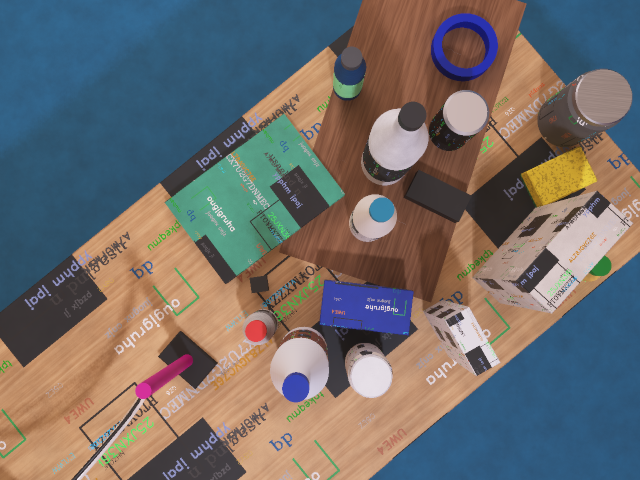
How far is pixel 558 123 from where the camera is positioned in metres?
0.896

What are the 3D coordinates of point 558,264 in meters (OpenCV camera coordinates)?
(0.297, 0.031, 0.745)

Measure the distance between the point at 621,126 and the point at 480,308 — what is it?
98.2 cm

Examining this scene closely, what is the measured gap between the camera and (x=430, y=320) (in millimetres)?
929

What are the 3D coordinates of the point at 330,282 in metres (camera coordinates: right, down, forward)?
(0.016, 0.063, 0.887)

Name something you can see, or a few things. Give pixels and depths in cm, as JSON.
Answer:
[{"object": "book", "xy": [254, 198], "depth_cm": 95.0}, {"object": "bottle", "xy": [372, 218], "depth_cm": 74.7}]

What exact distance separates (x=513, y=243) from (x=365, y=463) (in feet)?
1.362

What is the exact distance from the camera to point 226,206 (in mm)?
949

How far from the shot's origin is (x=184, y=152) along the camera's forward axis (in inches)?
64.48

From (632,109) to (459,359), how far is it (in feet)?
3.796

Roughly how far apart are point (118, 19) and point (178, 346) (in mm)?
1107

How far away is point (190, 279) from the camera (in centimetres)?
96.2

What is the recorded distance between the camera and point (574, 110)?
0.843 meters

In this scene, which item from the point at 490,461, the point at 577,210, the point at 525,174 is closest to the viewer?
the point at 577,210

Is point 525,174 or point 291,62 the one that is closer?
point 525,174

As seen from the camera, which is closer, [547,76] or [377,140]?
[377,140]

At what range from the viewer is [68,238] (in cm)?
162.7

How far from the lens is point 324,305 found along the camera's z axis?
2.904 ft
